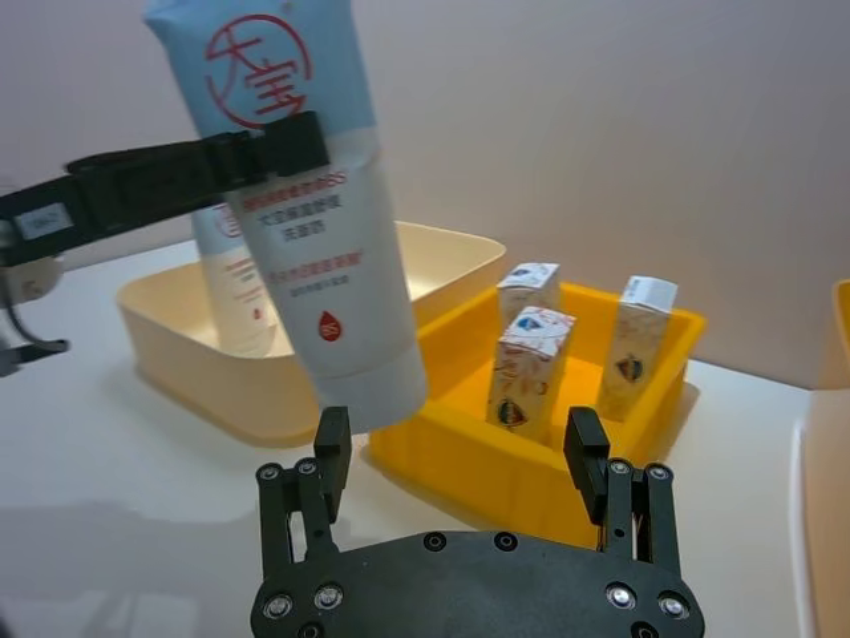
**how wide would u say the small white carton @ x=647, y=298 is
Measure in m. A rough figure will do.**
About 0.03 m.

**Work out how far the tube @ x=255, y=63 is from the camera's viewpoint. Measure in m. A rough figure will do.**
About 0.17 m.

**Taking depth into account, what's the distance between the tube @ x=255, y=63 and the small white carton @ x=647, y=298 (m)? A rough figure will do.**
About 0.30 m.

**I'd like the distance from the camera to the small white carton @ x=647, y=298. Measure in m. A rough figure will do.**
About 0.37 m.

